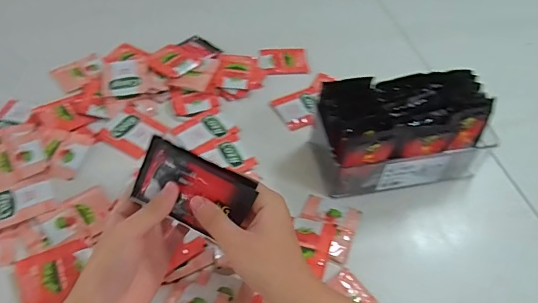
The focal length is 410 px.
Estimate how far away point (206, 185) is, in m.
0.36
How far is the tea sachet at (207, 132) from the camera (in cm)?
55.6
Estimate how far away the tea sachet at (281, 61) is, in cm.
67.0
